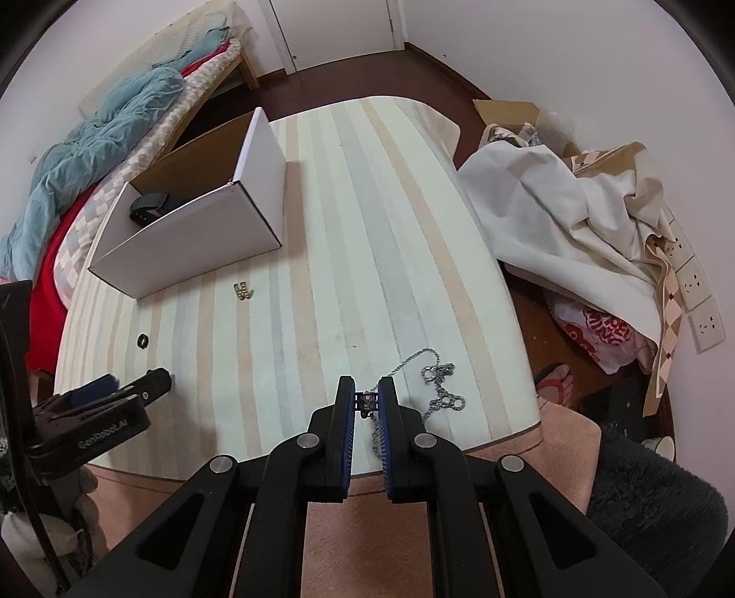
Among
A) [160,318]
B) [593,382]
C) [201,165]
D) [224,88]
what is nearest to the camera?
[160,318]

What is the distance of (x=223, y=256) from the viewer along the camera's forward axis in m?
0.202

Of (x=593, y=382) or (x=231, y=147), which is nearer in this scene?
(x=231, y=147)

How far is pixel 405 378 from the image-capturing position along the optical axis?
0.155 meters

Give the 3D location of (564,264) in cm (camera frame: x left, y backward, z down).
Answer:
(-38.2, -44.1, -9.2)

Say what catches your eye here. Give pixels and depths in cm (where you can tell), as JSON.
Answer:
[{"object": "bed", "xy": [92, 151]}, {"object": "box", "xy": [202, 239], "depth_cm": 17.9}, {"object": "chain", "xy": [438, 392]}]

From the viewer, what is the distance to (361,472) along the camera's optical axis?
137 mm

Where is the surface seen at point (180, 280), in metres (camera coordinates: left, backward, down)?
(0.166, -0.215, -0.029)

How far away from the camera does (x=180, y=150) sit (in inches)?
8.01

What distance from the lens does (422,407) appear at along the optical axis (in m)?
0.147

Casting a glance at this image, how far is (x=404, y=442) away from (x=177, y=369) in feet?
0.628

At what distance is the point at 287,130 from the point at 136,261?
9.32 inches

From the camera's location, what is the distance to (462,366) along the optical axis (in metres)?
0.152

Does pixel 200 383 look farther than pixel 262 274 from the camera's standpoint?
No

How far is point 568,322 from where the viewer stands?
1.595 feet

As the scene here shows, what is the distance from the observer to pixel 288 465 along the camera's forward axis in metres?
0.062

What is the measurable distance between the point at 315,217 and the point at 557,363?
1.962ft

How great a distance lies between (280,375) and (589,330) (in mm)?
562
